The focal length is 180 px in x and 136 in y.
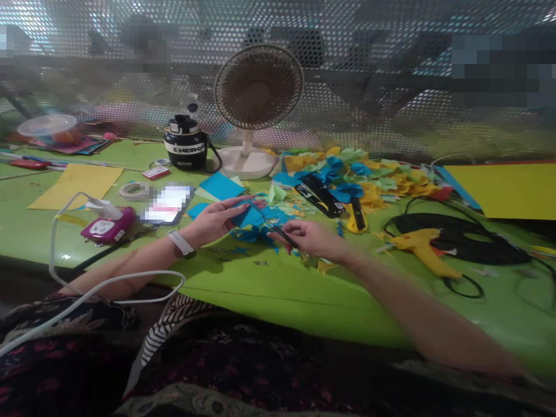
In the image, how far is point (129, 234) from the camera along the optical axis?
0.29 meters

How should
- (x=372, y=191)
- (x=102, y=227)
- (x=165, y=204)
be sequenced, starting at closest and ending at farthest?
(x=102, y=227) < (x=165, y=204) < (x=372, y=191)

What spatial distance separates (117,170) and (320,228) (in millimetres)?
560

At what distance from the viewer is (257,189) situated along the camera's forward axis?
0.50 meters

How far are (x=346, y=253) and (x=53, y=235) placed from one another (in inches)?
14.88

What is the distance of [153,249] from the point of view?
23.0cm

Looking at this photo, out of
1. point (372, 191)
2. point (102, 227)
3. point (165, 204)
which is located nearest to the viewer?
point (102, 227)

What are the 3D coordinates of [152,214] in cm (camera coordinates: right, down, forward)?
(-26.9, 1.8, 33.9)

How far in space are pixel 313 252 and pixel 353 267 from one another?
5.6 centimetres

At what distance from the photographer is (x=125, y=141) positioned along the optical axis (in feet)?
1.80

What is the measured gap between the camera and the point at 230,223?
1.044ft

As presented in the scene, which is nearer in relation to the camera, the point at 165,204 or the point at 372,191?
the point at 165,204

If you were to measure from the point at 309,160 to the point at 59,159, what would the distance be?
2.518 feet

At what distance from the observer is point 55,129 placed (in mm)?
387

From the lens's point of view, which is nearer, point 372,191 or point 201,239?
point 201,239

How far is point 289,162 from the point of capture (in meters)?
0.62

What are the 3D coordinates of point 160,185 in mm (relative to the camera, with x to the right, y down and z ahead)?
(-298, -82, 406)

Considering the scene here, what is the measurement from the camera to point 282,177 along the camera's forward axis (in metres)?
0.56

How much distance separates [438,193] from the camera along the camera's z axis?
0.61 meters

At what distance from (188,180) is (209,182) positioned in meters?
0.06

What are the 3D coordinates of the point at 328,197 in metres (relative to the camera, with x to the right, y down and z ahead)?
(0.110, -0.035, 0.478)

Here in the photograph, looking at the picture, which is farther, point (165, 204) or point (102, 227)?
point (165, 204)

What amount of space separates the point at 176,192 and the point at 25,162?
50.2 cm
